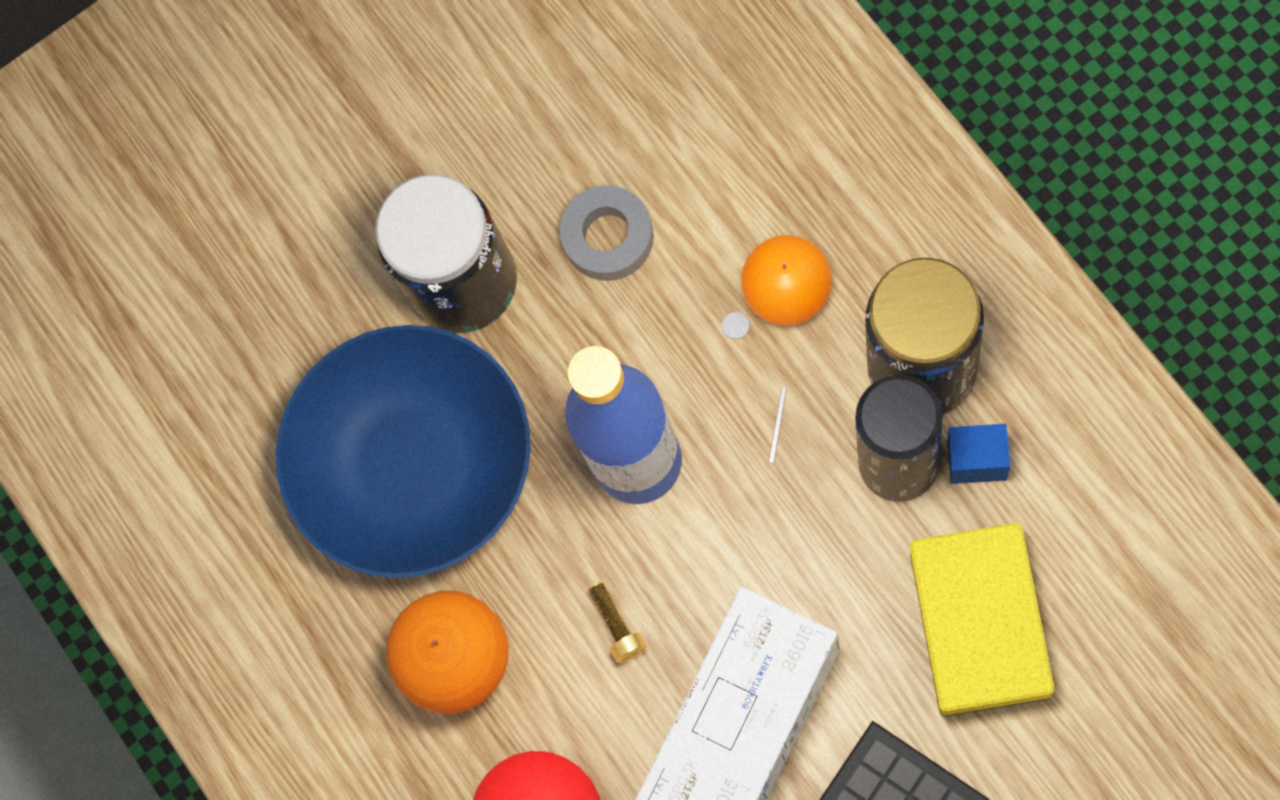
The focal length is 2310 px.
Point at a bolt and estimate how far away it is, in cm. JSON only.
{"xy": [617, 626], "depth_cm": 150.6}
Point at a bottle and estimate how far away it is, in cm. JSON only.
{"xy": [621, 427], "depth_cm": 138.2}
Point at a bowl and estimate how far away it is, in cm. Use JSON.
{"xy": [403, 451], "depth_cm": 156.3}
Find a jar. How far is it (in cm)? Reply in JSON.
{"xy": [926, 328], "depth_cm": 140.8}
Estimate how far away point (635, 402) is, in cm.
138.0
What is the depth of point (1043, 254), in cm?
155.4
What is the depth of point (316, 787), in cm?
151.7
